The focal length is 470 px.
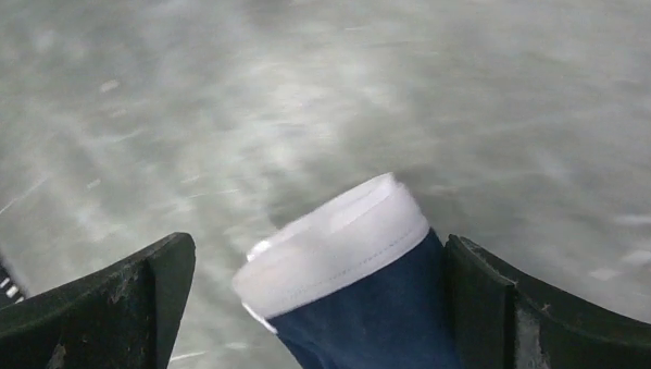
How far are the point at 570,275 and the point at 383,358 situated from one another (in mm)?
65

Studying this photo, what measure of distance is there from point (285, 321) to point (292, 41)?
0.091 metres

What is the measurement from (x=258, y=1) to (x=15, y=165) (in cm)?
14.5

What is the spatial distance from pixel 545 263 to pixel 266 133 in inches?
4.11

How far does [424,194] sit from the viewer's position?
0.157m

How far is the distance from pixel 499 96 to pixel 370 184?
47mm

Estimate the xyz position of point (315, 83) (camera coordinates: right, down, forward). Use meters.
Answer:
(-0.003, -0.034, 0.160)

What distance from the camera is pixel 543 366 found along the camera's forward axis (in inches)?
3.03

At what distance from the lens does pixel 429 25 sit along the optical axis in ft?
0.468

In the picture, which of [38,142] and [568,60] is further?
[38,142]

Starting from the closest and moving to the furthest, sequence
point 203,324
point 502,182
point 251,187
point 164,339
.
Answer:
point 164,339 < point 502,182 < point 251,187 < point 203,324

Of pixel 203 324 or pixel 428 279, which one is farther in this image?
pixel 203 324

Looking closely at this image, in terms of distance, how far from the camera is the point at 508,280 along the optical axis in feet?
0.327

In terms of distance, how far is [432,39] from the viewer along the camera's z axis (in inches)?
5.66

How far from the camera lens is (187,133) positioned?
0.183 m

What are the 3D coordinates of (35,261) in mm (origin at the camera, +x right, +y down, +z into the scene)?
(-143, 38, 233)

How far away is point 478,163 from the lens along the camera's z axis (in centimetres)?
14.9

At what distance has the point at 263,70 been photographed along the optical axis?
0.542 ft

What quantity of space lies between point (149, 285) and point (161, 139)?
8.4 centimetres

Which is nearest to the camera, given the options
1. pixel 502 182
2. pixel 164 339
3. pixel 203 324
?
pixel 164 339

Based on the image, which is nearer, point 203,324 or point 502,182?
point 502,182

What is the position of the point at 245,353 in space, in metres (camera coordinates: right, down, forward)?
(-0.035, 0.072, 0.203)

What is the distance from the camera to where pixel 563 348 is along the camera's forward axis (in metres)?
0.071
